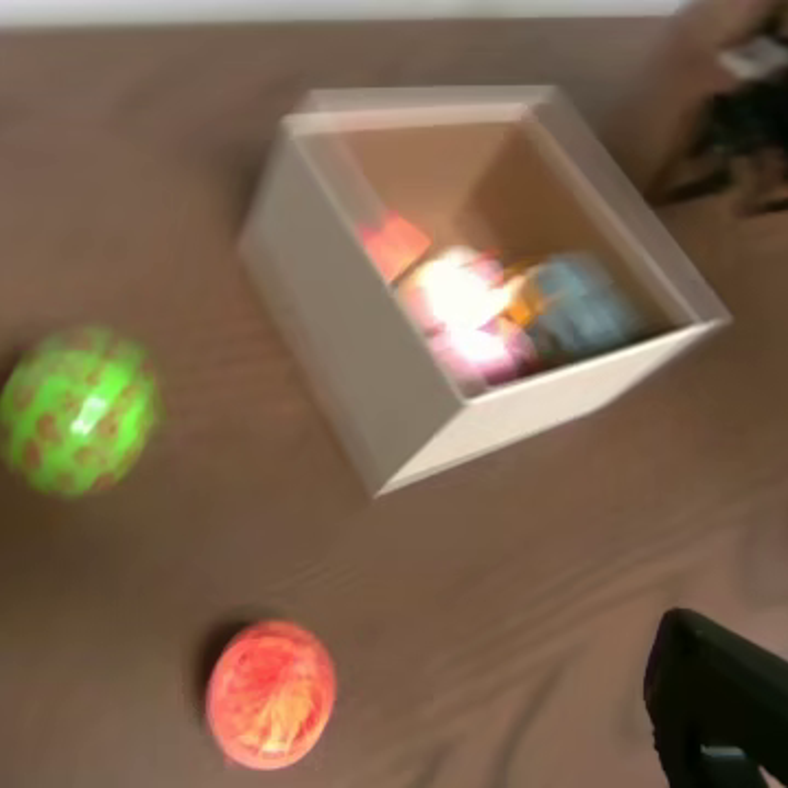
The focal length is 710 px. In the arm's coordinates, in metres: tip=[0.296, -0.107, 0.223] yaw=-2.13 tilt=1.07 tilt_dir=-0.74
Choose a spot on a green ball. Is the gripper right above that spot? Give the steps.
Green ball: pixel (77, 406)
Spot straight below the gripper: below the picture
Offset right in the picture ≈ -0.039 m
Offset up in the picture ≈ 0.134 m
Picture right, in the arm's axes = (cos(yaw), sin(yaw)) = (cos(-2.13), sin(-2.13)) = (-0.531, -0.848)
Picture up, in the arm's axes = (-sin(yaw), cos(yaw)) = (0.848, -0.531)
Move = offset right * picture right + offset up * picture up = -0.039 * (-0.531, -0.848) + 0.134 * (0.848, -0.531) = (0.134, -0.038) m
New position = tip + move = (0.296, -0.107) + (0.134, -0.038) = (0.430, -0.145) m
Length of the move = sqrt(0.134^2 + (-0.038)^2) = 0.139 m
Lined up (within 0.02 m)? 0.139 >= 0.02, so no
